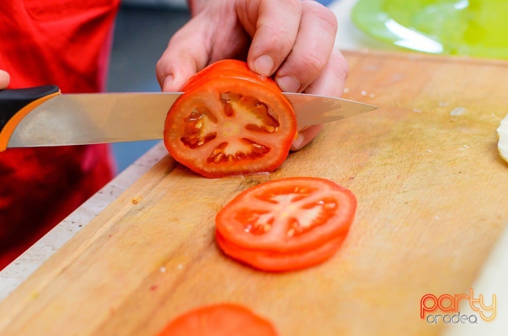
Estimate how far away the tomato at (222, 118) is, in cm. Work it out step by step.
Endpoints: (164, 121), (296, 121)
Actual span ≈ 7.0 cm
Apparent span = 296 − 164 = 132 px
Focal length ≈ 990 px
Depth = focal length × actual span ÷ apparent span = 990 × 7.0 ÷ 132 = 52.5 cm
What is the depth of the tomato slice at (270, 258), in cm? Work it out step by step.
Endpoints: (215, 238), (345, 240)
Actual span ≈ 6.1 cm
Apparent span = √((345 − 215)² + (240 − 238)²) = 130 px
Depth = focal length × actual span ÷ apparent span = 990 × 6.1 ÷ 130 = 46.5 cm
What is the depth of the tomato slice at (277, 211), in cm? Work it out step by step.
Endpoints: (216, 215), (354, 215)
Actual span ≈ 6.7 cm
Apparent span = 354 − 216 = 138 px
Depth = focal length × actual span ÷ apparent span = 990 × 6.7 ÷ 138 = 48.1 cm
